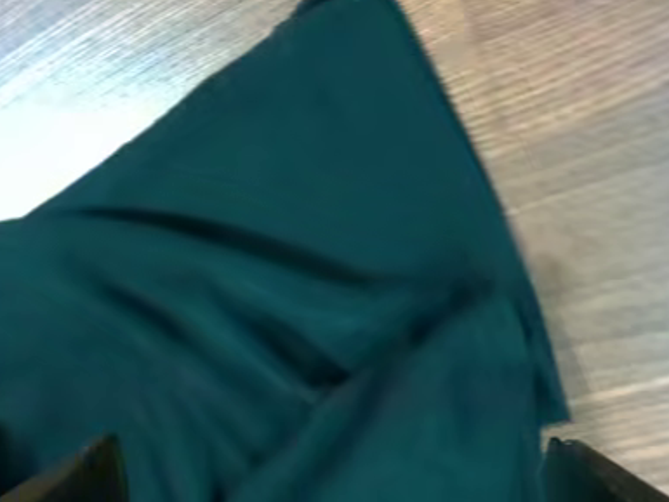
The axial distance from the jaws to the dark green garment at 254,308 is 18.6 cm.
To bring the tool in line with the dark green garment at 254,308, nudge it left.
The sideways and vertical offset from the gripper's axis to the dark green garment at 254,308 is 5.0 cm left and 7.6 cm down.
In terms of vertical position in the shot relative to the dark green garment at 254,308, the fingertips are further down.
